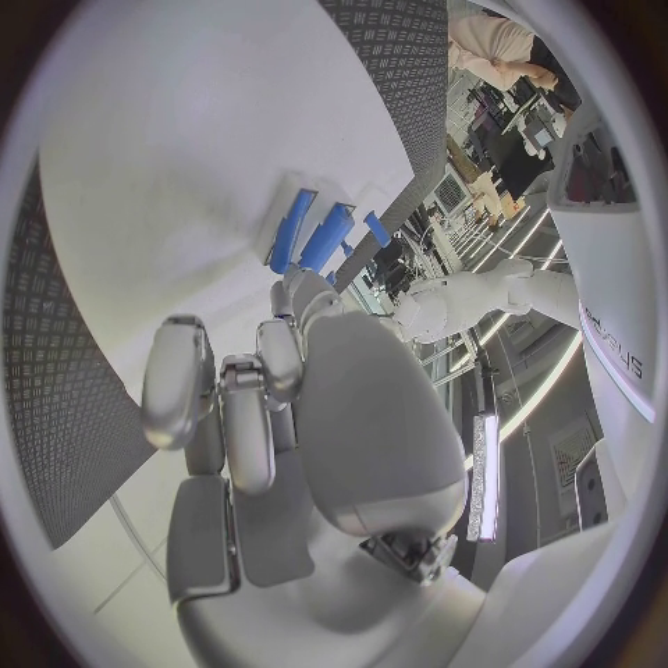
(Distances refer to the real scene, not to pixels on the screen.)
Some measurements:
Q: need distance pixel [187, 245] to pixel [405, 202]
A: 45.5 cm
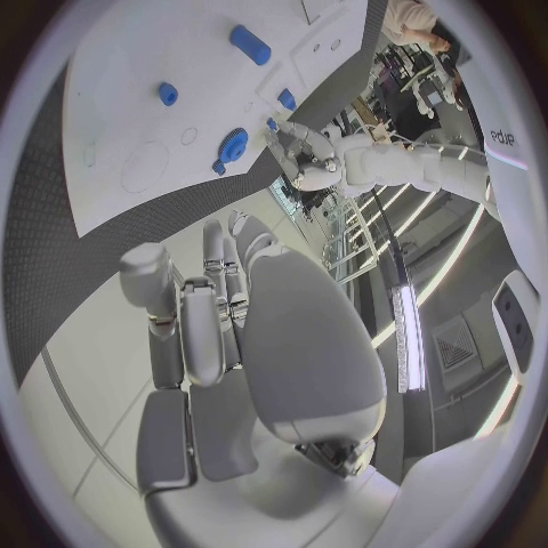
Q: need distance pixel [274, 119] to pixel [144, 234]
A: 31.7 cm
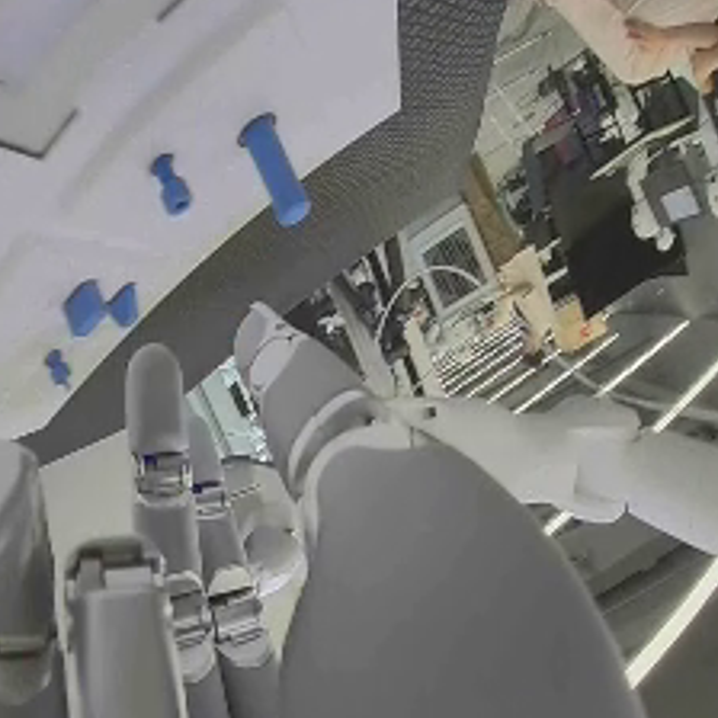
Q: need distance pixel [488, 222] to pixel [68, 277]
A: 247.8 cm
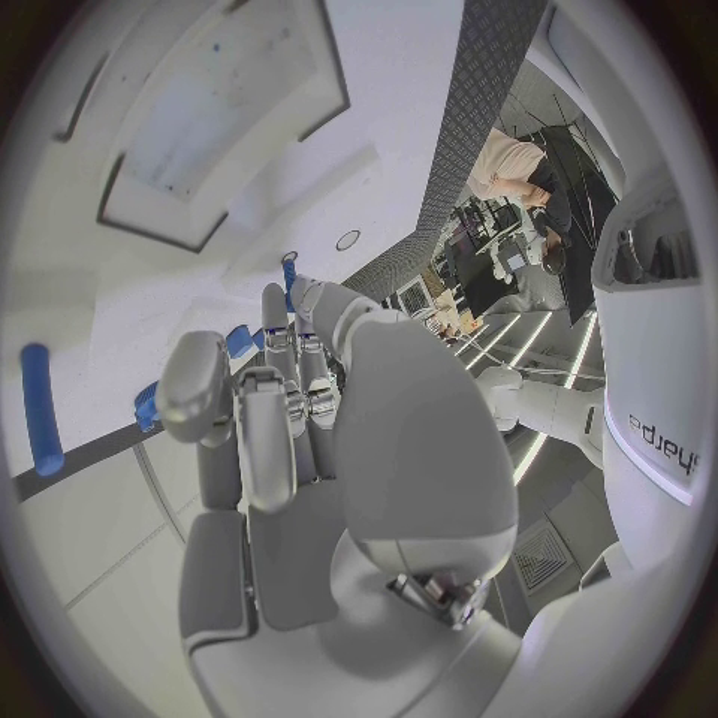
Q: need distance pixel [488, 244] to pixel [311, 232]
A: 247.4 cm
